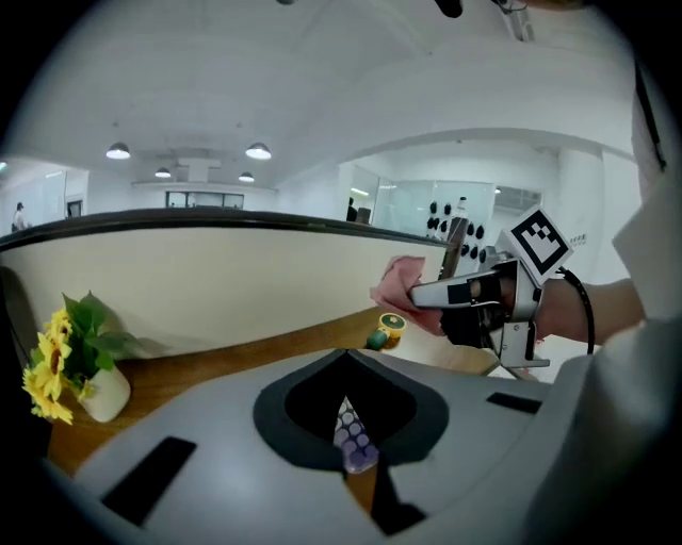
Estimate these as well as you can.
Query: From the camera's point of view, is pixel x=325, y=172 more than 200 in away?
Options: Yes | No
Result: No
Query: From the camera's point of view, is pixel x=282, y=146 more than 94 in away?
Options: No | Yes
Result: Yes
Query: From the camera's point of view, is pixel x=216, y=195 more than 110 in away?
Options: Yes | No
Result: Yes
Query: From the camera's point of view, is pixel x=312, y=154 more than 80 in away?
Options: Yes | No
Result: Yes
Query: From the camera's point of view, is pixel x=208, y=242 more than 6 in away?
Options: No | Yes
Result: Yes
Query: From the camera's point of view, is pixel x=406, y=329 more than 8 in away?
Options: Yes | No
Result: Yes
